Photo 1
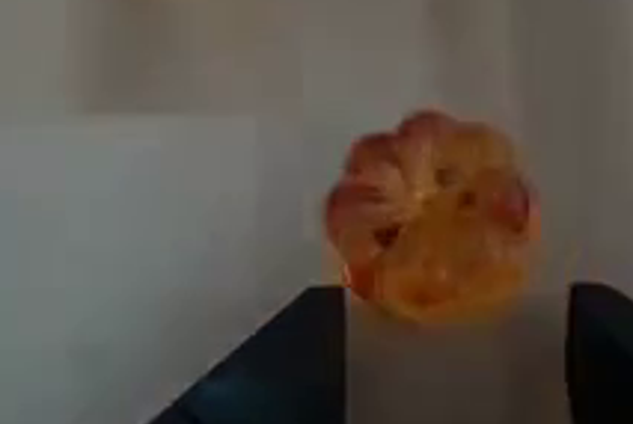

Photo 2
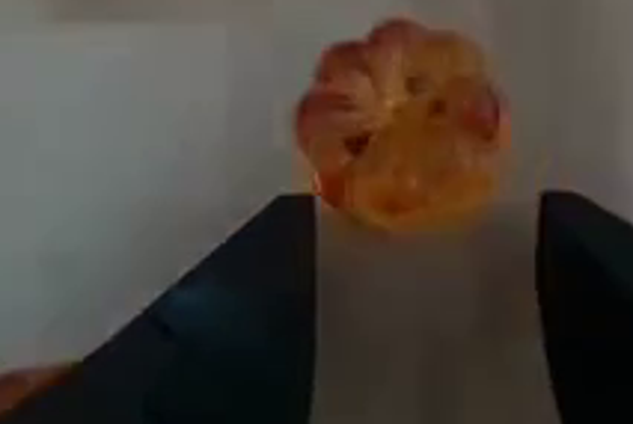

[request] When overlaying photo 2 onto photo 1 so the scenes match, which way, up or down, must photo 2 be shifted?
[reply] down
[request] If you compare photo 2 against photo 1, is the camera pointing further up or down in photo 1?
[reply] up
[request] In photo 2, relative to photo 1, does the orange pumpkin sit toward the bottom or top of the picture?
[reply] top
